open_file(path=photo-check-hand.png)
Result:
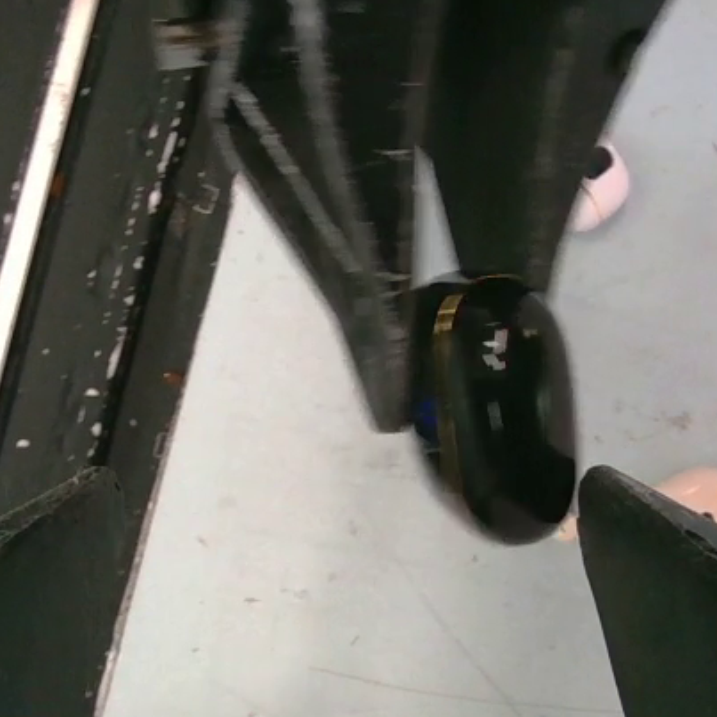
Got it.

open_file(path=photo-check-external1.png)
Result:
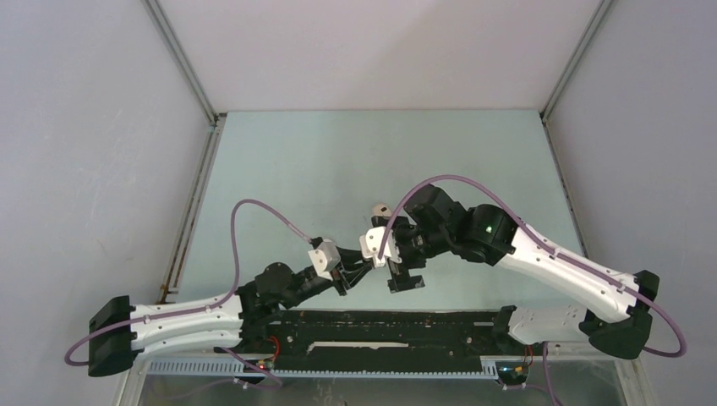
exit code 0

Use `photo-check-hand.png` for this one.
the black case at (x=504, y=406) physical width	3.1 centimetres.
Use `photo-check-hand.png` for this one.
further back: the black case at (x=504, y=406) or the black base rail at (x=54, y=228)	The black base rail.
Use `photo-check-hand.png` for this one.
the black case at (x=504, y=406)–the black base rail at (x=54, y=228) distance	27.9 centimetres.
